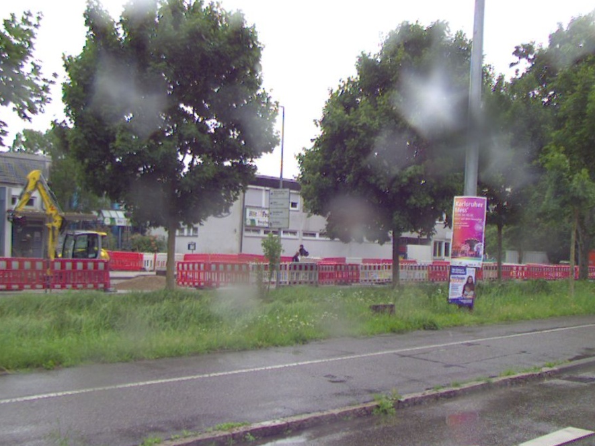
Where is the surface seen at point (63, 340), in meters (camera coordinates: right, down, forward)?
(-3.22, 1.56, 8.93)

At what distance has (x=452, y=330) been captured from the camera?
13164 mm

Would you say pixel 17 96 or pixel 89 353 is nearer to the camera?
pixel 17 96

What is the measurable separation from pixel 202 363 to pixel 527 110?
85.8 ft

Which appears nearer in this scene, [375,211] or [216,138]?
[216,138]

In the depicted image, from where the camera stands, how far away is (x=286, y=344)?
10576 millimetres

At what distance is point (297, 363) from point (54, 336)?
359 centimetres

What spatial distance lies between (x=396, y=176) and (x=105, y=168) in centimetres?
1060

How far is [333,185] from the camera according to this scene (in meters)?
25.5

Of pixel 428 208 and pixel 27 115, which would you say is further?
pixel 428 208

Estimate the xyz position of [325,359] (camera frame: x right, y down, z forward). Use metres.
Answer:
(0.38, 1.80, 9.10)

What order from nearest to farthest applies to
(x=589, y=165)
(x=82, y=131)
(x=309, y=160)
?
(x=82, y=131) < (x=589, y=165) < (x=309, y=160)

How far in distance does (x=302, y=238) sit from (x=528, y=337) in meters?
35.5

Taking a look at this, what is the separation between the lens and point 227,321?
11361 mm

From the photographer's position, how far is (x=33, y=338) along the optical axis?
922cm

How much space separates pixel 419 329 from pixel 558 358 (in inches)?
138

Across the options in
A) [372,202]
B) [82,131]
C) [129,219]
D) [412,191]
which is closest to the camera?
[82,131]

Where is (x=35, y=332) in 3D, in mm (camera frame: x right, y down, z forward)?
(-3826, 1539, 9475)

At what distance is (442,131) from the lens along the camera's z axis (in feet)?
79.7

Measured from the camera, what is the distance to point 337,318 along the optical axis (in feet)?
41.0

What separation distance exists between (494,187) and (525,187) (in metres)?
2.52

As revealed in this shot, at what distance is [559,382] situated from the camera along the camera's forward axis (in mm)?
8806

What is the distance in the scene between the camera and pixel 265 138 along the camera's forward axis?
19.6 metres
